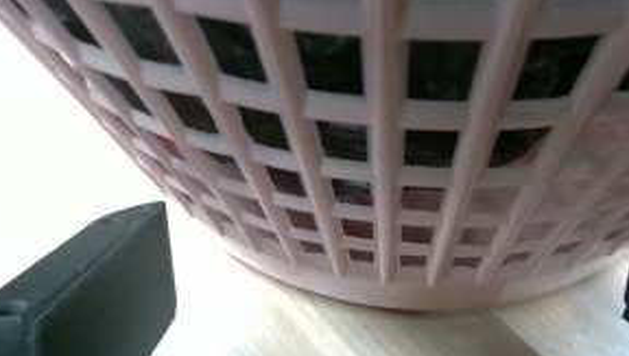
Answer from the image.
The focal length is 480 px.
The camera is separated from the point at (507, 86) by 0.05 m.
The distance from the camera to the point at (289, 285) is 0.13 m.
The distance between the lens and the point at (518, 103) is 0.05 m.
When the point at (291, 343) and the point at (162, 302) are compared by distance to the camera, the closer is the point at (162, 302).
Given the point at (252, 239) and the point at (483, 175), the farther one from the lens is the point at (252, 239).
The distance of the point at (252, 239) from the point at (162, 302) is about 0.02 m.
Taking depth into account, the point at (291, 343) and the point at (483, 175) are 0.07 m apart.
